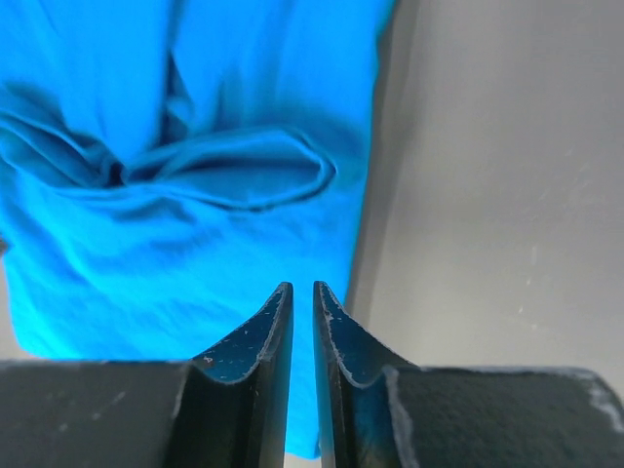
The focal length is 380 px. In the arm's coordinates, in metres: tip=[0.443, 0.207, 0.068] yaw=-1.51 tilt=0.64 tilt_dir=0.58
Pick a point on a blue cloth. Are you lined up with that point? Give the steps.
Blue cloth: pixel (185, 140)
Spot straight below the gripper: (326, 260)
Gap right in the picture ≈ -0.071 m
Gap up in the picture ≈ 0.051 m
Picture right, in the arm's axes = (cos(yaw), sin(yaw)) = (cos(-1.51), sin(-1.51)) = (0.061, -0.998)
Picture up, in the arm's axes = (-sin(yaw), cos(yaw)) = (0.998, 0.061)
Move = gap right * picture right + gap up * picture up = -0.071 * (0.061, -0.998) + 0.051 * (0.998, 0.061) = (0.047, 0.074) m
Target = tip + move = (0.443, 0.207) + (0.047, 0.074) = (0.490, 0.281) m
Length of the move = sqrt(0.047^2 + 0.074^2) = 0.088 m
Lined up (within 0.02 m)? 0.088 >= 0.02, so no
